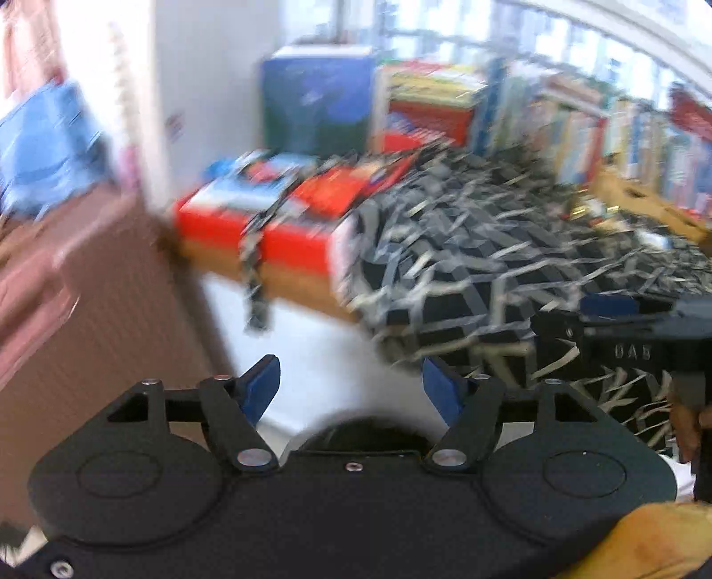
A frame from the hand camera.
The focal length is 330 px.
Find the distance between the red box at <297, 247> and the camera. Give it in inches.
The depth is 15.9 in.
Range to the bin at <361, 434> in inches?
21.5 in from the camera.
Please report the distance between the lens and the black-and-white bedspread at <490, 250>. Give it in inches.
About 18.8 in from the camera.
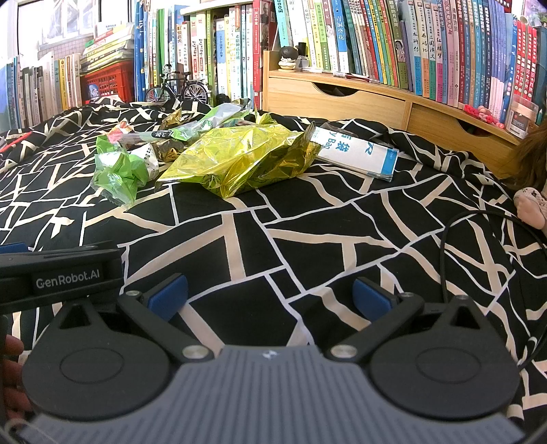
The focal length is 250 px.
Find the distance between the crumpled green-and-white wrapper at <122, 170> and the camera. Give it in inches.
The depth is 8.3 in.
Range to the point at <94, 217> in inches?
7.7 in from the camera.
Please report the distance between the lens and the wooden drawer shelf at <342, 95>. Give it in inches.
About 14.6 in from the camera.
